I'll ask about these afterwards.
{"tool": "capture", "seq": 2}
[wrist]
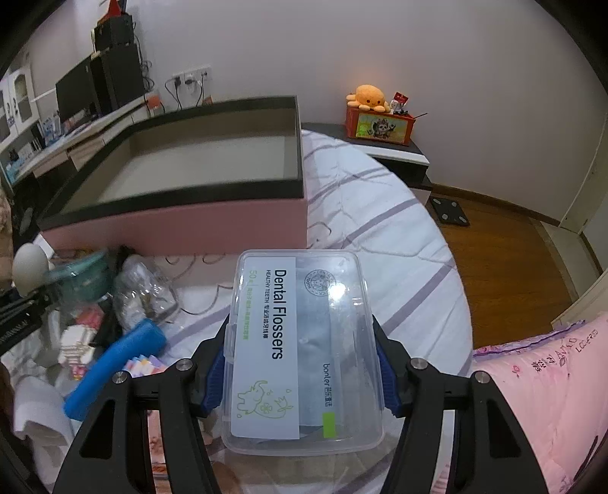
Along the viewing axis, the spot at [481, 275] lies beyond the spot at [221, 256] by 83.4 centimeters.
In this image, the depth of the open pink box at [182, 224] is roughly 14.3 centimeters.
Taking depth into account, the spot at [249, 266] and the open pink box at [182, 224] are 7.4 centimeters apart.
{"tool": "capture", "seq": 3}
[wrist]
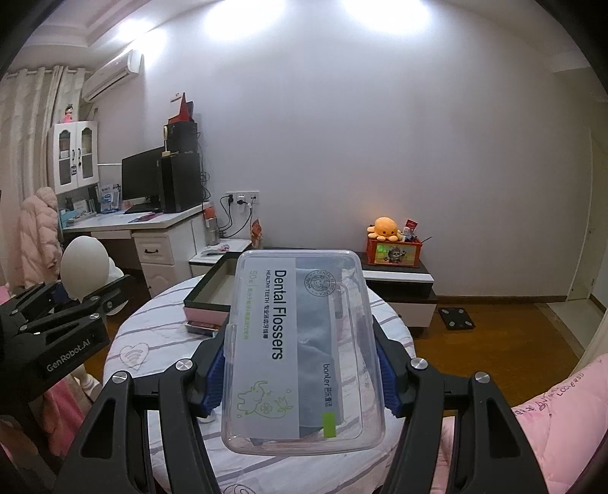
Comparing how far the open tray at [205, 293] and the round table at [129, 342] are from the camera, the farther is the open tray.
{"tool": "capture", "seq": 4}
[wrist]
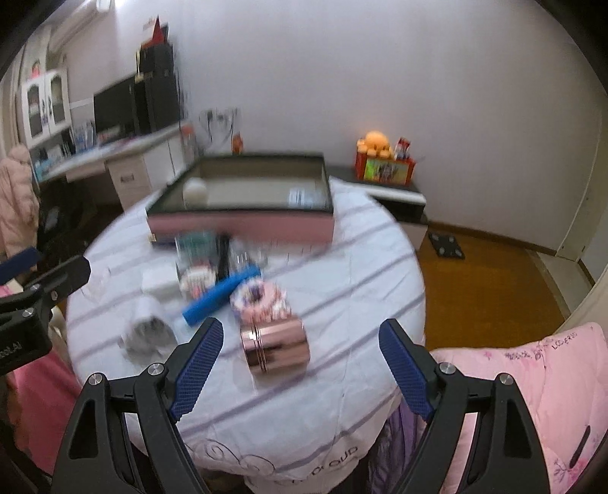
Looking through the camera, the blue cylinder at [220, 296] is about 24.0 centimeters away.
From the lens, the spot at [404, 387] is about 7.9 centimeters away.
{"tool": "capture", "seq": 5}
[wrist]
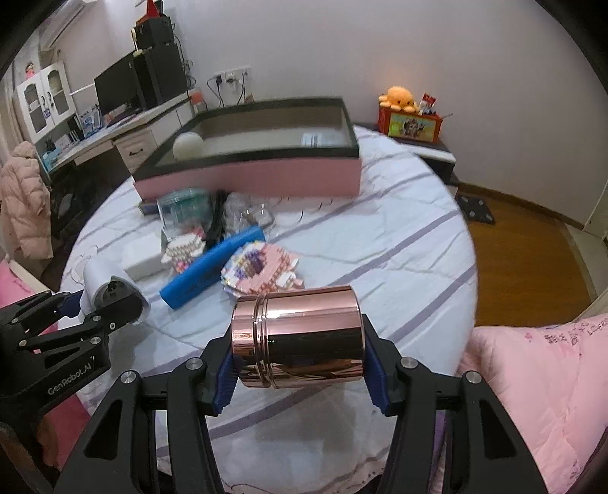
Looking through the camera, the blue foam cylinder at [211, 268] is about 18.0 centimeters away.
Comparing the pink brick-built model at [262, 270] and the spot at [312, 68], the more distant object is the spot at [312, 68].
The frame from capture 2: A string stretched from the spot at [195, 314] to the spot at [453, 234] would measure 143.8 centimeters.
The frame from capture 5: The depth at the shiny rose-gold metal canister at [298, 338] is 8.7 centimeters.
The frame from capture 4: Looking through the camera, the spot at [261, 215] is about 29.8 centimeters away.
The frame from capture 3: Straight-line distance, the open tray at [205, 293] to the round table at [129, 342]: 19.5 centimeters.
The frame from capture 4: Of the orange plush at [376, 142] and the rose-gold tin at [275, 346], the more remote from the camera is the orange plush.
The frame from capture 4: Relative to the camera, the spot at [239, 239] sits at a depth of 31.9 centimeters.
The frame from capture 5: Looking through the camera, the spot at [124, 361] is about 14.0 centimeters away.
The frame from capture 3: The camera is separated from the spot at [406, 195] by 137.0 centimeters.
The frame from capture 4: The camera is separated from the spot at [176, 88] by 100.9 centimeters.
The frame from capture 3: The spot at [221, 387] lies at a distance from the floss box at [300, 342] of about 3.5 centimeters.
